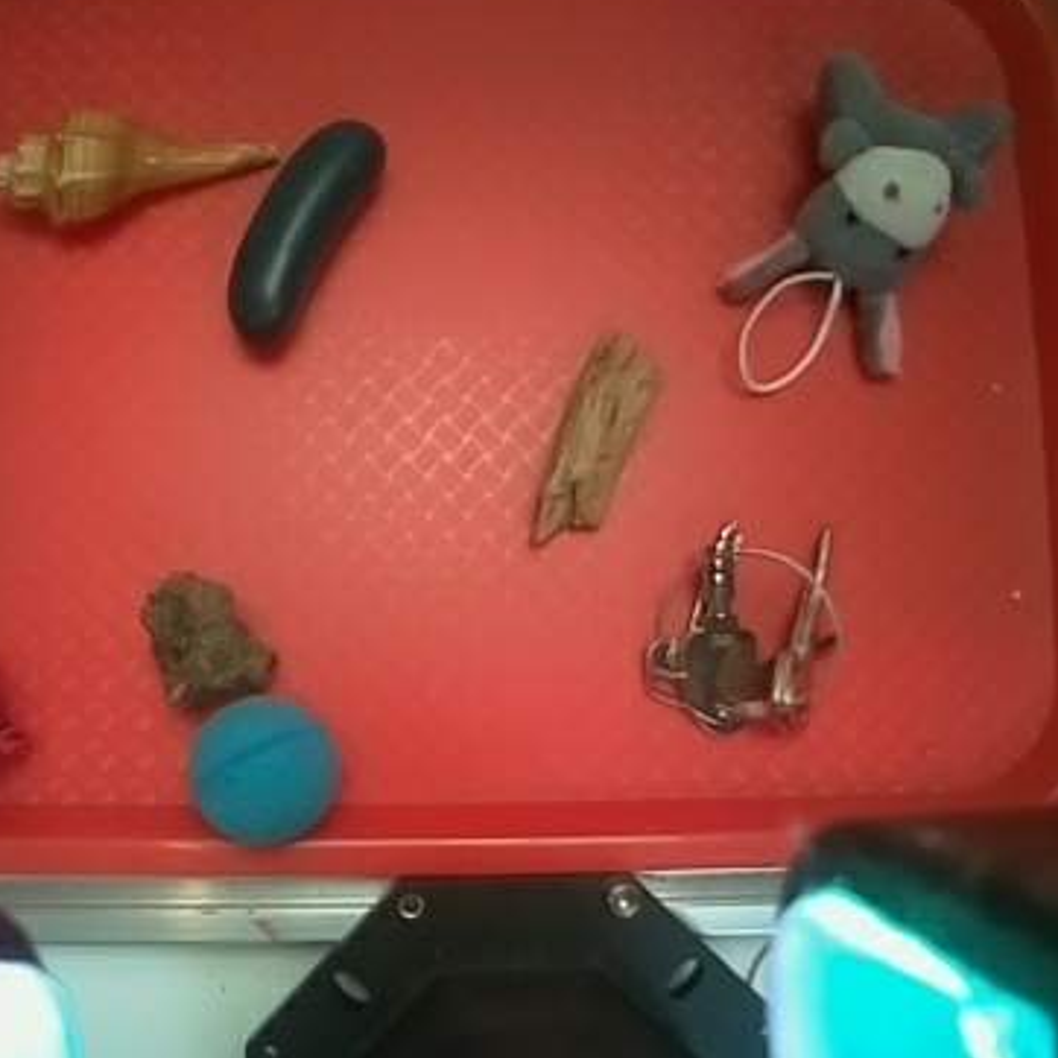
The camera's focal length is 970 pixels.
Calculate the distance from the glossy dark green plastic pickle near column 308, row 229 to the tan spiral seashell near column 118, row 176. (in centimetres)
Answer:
5.8 cm
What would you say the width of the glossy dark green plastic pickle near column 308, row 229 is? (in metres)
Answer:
0.024 m
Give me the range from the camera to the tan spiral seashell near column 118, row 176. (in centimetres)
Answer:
26.7 cm
